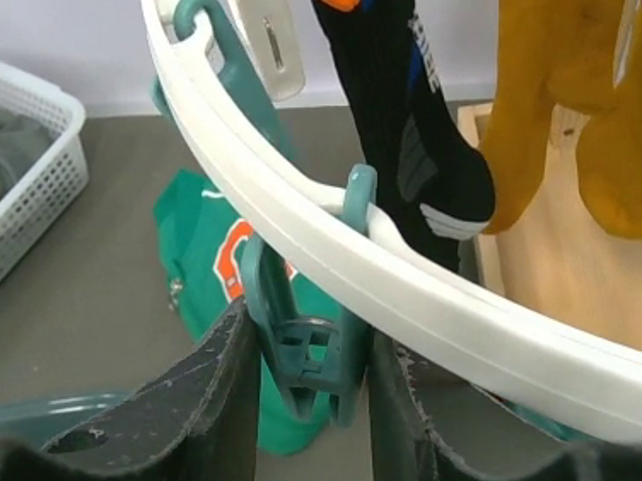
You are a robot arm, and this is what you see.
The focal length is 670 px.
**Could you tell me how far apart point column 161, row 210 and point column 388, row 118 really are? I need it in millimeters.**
402mm

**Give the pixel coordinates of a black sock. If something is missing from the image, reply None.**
column 395, row 94

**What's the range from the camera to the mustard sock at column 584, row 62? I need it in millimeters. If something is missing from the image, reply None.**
391mm

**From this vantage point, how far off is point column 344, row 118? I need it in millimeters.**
759mm

